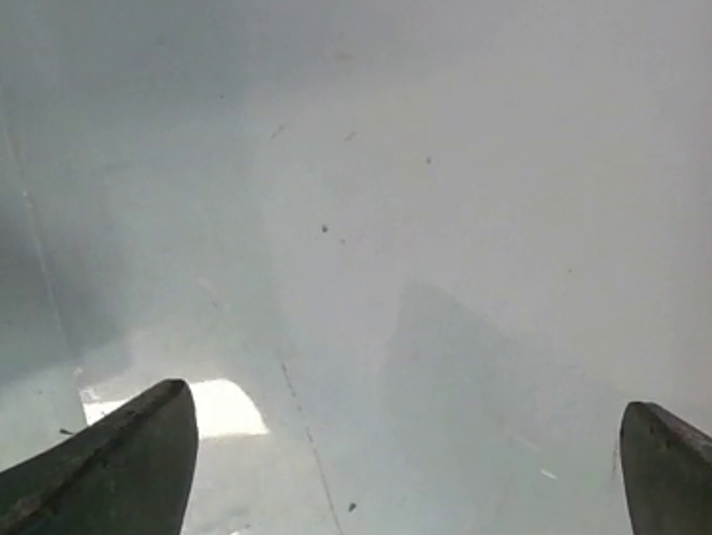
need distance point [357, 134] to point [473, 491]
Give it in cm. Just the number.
11.5
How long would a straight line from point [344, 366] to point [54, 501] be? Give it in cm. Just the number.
10.6
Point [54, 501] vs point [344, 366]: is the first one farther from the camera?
Nope
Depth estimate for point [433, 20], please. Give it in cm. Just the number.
19.5
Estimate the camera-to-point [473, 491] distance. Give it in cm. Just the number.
24.1
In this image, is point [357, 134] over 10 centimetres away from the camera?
Yep
